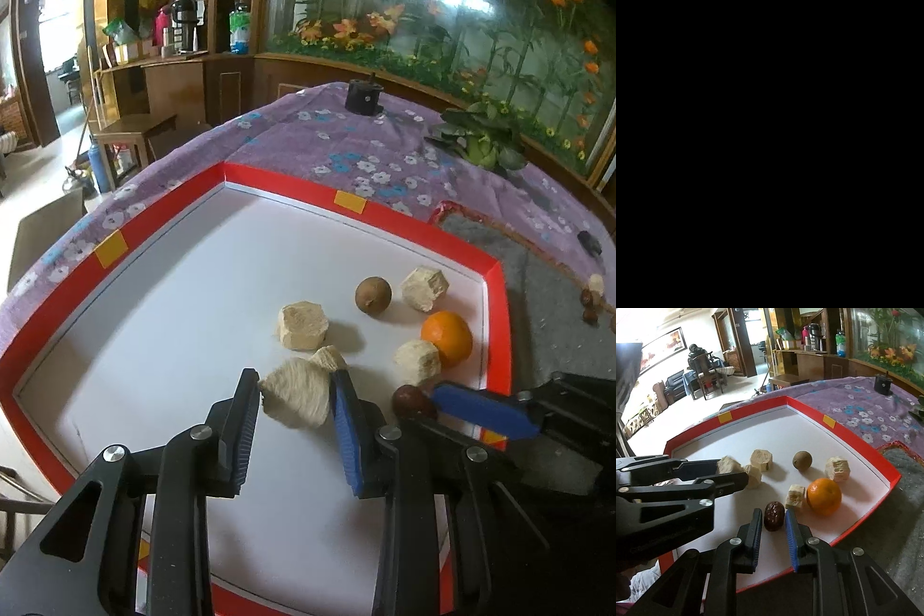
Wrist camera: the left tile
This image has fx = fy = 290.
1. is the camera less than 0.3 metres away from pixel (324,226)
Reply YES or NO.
YES
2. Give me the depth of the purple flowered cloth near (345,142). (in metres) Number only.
0.353
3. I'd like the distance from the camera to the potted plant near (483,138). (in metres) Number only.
0.350
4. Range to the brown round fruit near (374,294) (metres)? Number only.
0.165
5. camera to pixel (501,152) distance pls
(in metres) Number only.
0.340
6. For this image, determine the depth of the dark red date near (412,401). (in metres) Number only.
0.131
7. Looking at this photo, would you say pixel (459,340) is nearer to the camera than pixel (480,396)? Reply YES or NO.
NO
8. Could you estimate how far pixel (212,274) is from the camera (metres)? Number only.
0.186
